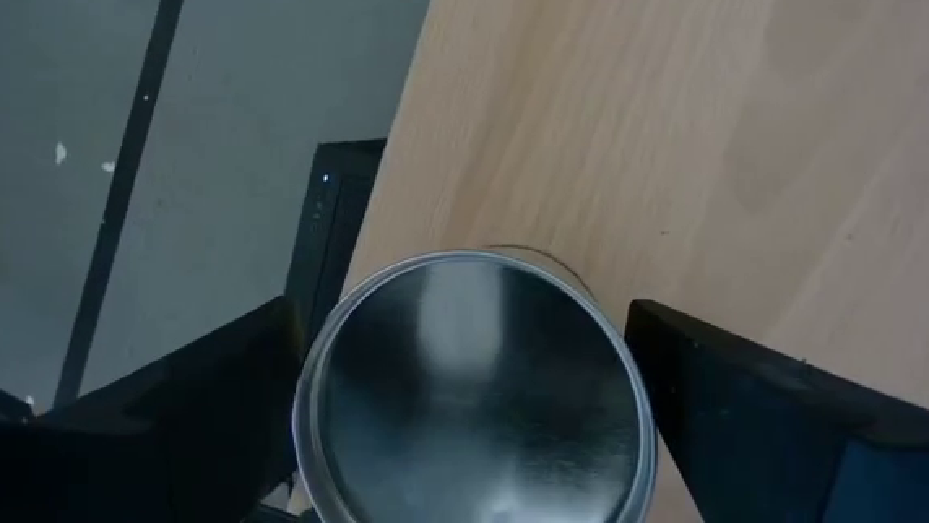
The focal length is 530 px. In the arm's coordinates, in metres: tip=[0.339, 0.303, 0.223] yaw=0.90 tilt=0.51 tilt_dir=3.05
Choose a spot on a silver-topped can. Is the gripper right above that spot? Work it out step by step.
Silver-topped can: at (473, 390)
Spot straight below the gripper: (477, 327)
Offset right in the image ≈ 0.002 m
Offset up in the image ≈ -0.010 m
Image right, in the arm's axes = (cos(yaw), sin(yaw)) = (cos(0.90), sin(0.90)) = (0.622, 0.783)
Image up, in the arm's axes = (-sin(yaw), cos(yaw)) = (-0.783, 0.622)
Move = offset right × image right + offset up × image up = 0.002 × (0.622, 0.783) + (-0.010) × (-0.783, 0.622) = (0.009, -0.005) m
Target = tip + move = (0.339, 0.303) + (0.009, -0.005) = (0.348, 0.298) m
Length of the move = √(0.009² + (-0.005)²) = 0.010 m
Lined up (within 0.02 m)? 0.010 < 0.02, so yes
